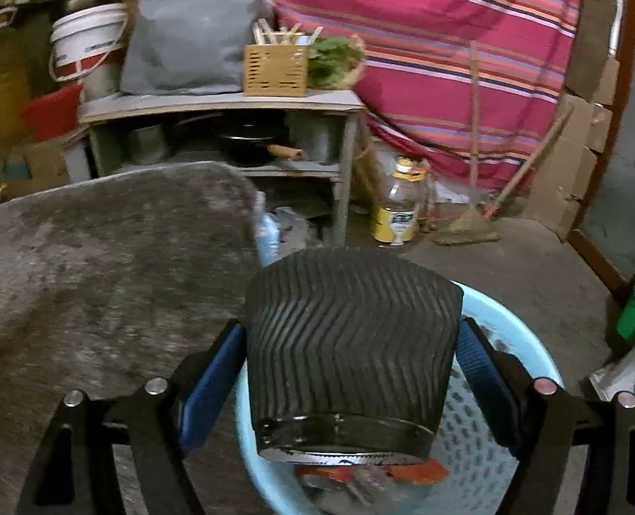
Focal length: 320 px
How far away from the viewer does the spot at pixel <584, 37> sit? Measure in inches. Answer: Approx. 30.4 in.
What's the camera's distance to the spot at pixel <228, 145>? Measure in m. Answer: Approx. 0.786 m.
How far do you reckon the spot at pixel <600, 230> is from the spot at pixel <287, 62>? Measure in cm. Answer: Approx. 145.5 cm.
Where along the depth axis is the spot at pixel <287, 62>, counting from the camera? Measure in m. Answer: Approx. 0.650 m.
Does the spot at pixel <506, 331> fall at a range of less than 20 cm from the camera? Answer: No.
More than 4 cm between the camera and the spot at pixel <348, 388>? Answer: Yes.
